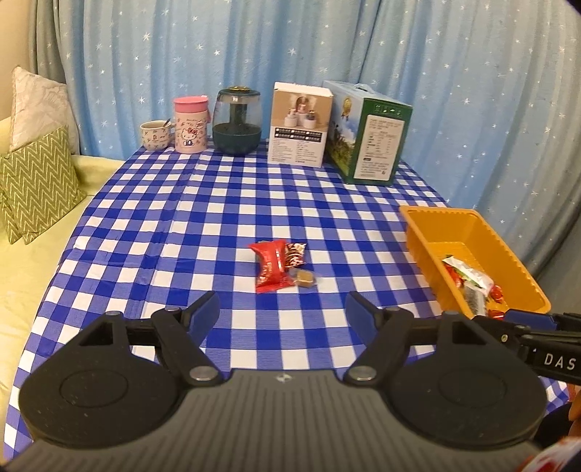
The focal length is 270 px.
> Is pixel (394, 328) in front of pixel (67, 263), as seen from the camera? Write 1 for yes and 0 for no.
1
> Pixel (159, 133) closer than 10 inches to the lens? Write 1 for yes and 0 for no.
0
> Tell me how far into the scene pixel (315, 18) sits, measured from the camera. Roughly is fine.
25 inches
